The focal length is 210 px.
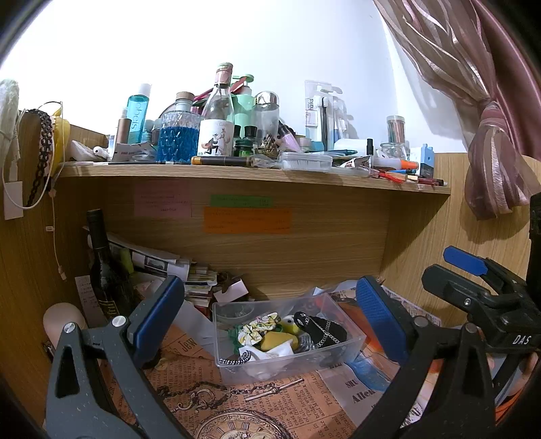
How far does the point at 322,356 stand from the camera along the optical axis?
11.05 inches

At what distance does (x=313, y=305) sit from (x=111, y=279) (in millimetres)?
411

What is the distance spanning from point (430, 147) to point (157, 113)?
0.665m

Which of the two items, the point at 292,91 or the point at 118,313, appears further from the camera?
the point at 292,91

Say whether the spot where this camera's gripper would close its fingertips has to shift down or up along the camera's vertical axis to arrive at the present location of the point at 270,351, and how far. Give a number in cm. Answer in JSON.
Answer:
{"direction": "down", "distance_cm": 17.6}

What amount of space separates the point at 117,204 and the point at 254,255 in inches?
14.46

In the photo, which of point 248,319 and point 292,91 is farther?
point 292,91

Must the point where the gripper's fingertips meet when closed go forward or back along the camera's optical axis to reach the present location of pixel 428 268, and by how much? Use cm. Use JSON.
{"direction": "back", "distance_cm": 2.7}

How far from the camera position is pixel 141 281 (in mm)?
300

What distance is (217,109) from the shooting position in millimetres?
259

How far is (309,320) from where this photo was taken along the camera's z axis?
337 millimetres

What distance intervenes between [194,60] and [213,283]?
535 mm

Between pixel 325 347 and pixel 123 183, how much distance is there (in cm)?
53.6

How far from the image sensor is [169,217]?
17.31 inches

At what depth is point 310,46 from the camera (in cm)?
43.2

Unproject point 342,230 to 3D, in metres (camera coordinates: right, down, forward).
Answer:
(0.195, 0.032, 0.535)

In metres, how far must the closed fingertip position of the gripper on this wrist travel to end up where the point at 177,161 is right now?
0.197

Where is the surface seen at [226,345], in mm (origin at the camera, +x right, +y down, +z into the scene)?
(-85, 251, 347)

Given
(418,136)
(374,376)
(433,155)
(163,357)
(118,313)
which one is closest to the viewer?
(118,313)

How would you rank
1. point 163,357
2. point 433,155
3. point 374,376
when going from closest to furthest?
point 374,376 < point 163,357 < point 433,155

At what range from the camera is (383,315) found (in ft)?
0.249

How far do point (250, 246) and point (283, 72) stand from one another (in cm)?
45.6

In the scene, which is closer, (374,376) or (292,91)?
(374,376)

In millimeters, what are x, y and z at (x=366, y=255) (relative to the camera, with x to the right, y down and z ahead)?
(290, 111, 569)

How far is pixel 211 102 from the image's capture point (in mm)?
260

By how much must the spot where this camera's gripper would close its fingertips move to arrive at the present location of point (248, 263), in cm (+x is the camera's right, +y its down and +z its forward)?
(-5.2, 7.7, 37.0)

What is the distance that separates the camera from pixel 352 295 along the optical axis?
1.896 ft
